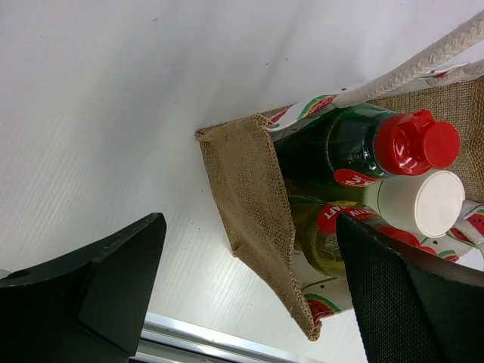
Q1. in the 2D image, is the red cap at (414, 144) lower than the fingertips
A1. nope

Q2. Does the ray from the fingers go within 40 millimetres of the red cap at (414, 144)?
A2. nope

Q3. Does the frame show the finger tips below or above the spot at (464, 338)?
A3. above

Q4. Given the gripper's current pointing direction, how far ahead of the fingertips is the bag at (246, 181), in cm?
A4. 4.9 centimetres

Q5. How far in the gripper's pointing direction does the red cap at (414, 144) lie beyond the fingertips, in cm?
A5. 1.4 centimetres

